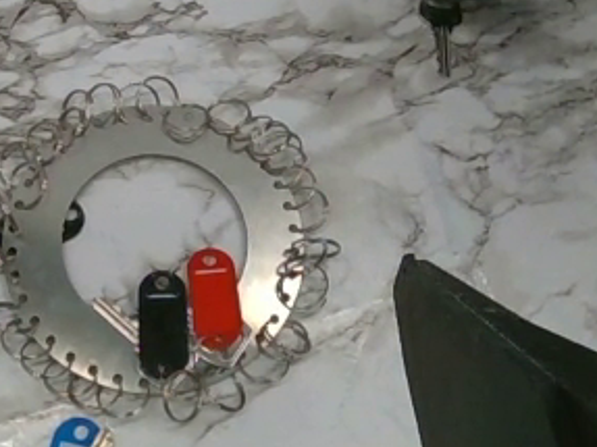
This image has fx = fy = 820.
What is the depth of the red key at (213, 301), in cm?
38.6
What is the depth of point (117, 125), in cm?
40.1
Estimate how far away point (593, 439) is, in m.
0.077
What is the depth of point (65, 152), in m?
0.392
